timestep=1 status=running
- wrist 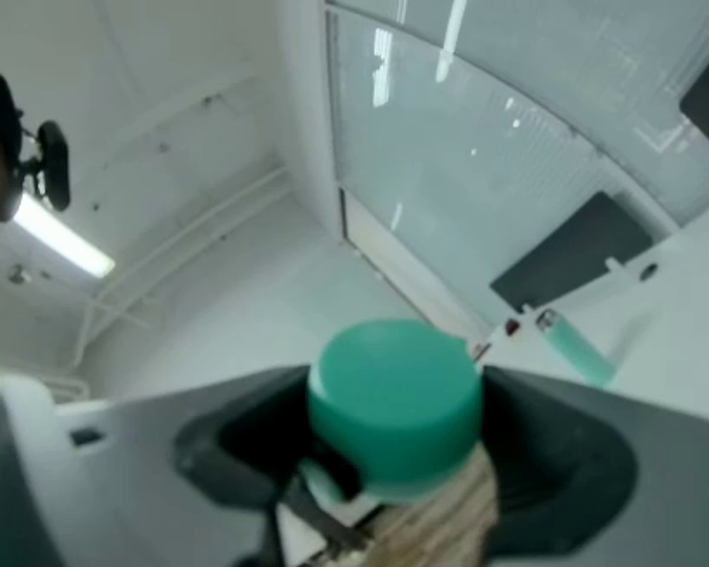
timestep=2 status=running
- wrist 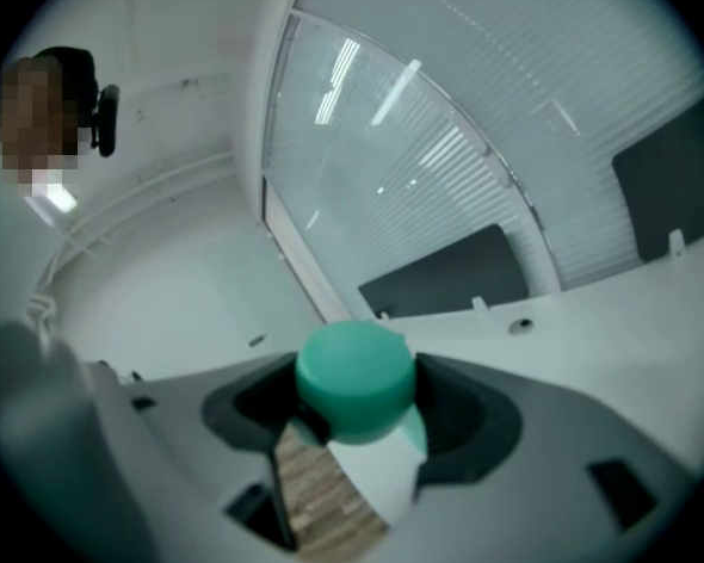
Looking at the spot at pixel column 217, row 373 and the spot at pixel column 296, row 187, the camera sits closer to the spot at pixel column 217, row 373.
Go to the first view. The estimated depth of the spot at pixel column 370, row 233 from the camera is 2.4 m.
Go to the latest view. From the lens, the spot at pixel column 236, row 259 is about 2.1 m away.
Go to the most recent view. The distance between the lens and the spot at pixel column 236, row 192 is 2.3 m.
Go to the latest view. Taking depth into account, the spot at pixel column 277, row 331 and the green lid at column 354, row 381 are 2.3 m apart.
